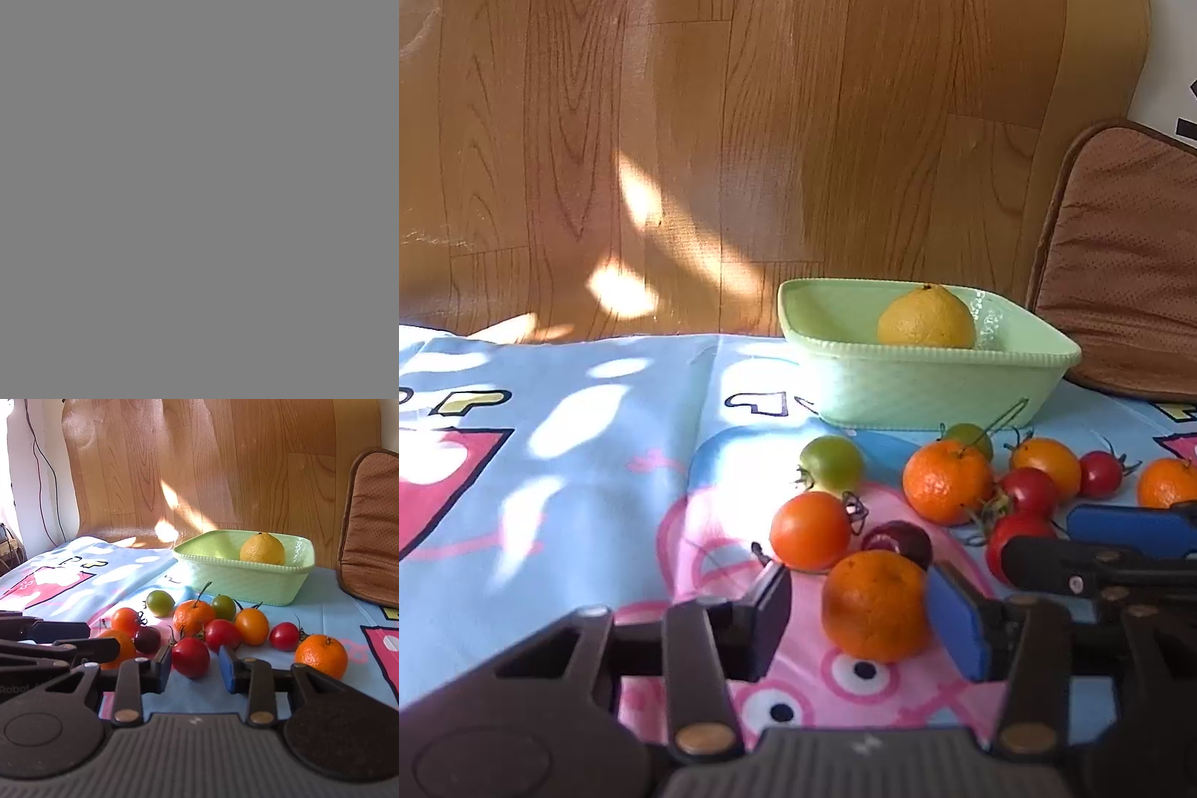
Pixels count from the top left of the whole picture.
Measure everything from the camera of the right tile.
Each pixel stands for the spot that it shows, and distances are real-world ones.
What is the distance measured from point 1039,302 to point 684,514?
1.320 ft

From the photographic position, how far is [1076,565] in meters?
0.144

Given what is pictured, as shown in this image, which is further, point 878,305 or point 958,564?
point 878,305

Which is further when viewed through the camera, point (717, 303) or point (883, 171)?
point (717, 303)

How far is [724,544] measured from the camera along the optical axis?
21.3cm

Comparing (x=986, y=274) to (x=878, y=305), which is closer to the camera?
(x=878, y=305)

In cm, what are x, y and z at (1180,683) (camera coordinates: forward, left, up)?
(5.4, -5.2, -3.9)

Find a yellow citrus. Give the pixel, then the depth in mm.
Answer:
(926, 320), 346 mm

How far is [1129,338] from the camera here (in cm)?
47.9

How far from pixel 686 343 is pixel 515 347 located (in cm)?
14.9

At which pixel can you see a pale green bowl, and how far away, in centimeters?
[931, 389], 28.4 centimeters

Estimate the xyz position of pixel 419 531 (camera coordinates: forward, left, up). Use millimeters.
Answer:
(206, 181, -56)

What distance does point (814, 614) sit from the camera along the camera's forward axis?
0.600ft

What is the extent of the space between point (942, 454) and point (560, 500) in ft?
0.569

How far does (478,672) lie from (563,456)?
8.35 inches

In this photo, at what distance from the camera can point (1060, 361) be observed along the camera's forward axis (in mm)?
276

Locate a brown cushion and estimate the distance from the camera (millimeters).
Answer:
(1169, 268), 459 millimeters

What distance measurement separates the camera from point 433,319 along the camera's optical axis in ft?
1.466

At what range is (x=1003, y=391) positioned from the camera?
287 millimetres

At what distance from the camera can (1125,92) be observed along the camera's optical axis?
1.245 feet
